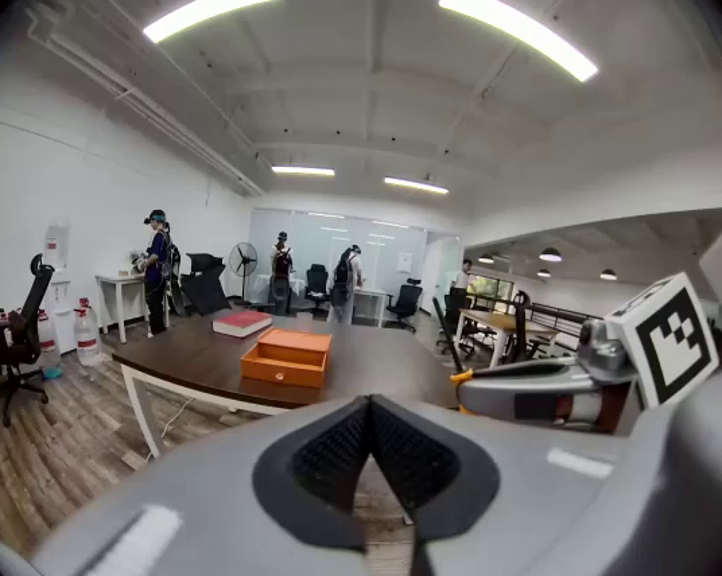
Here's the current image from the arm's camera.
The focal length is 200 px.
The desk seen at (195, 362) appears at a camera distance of 50.2 centimetres.
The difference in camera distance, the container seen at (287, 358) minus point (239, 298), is -385.1 centimetres.
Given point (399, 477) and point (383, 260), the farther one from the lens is point (383, 260).
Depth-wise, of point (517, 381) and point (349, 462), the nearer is point (349, 462).
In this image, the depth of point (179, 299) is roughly 243.2 centimetres.
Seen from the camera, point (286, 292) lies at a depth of 362.3 centimetres.
